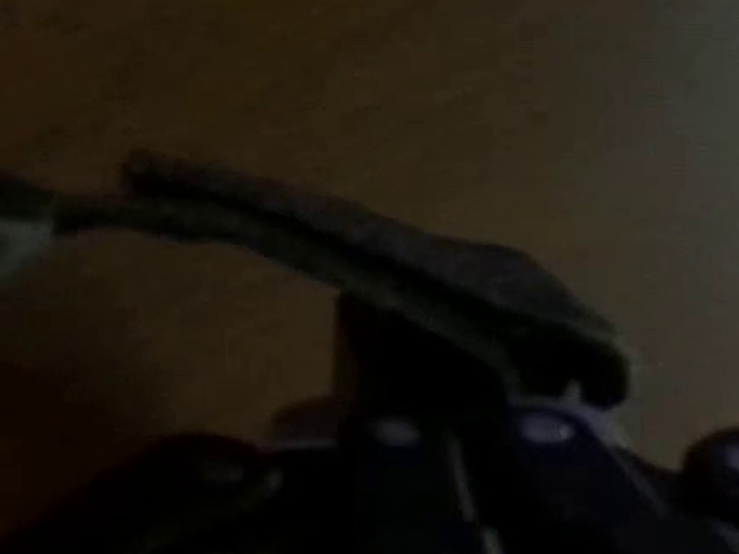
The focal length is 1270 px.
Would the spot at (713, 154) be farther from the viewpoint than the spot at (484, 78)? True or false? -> True
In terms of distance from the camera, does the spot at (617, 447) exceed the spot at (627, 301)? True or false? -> False
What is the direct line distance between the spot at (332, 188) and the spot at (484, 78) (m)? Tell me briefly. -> That's roughly 0.052 m.
